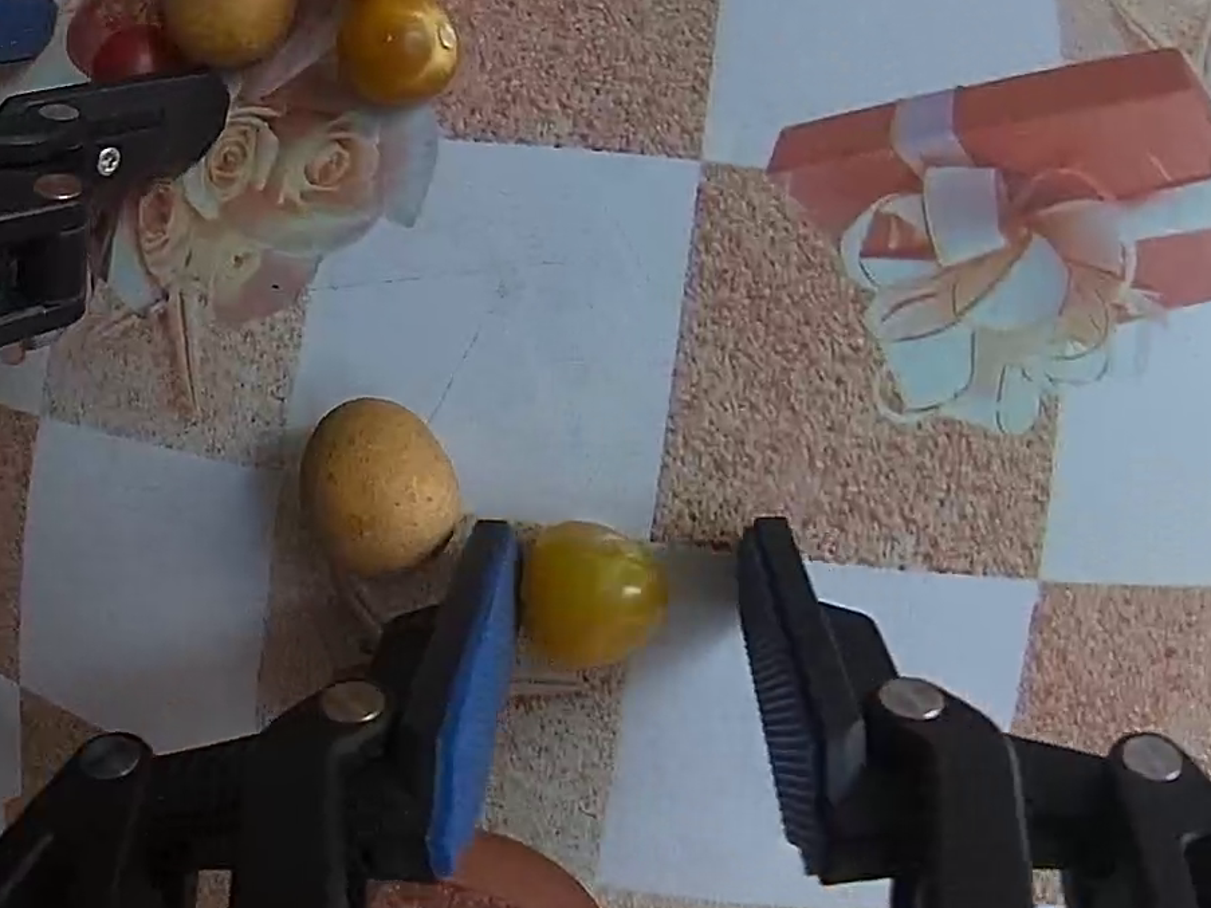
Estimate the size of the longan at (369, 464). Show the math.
True span: about 2.7 cm
Edges: (348, 401), (405, 571)
Apparent span = sqrt((405 - 348)^2 + (571 - 401)^2) = 179 px
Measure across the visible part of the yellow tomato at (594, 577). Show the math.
True span: about 2.2 cm
Edges: (594, 523), (594, 668)
Apparent span = 668 - 523 = 145 px
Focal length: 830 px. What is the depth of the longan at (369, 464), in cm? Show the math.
Depth = focal length * true span / apparent span = 830 * 2.7 / 179 = 12.5 cm
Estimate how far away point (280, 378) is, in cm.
14.1
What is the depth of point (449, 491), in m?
0.12
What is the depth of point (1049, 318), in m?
0.13
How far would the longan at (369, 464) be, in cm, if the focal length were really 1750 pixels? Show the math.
Depth = focal length * true span / apparent span = 1750 * 2.7 / 179 = 26.4 cm
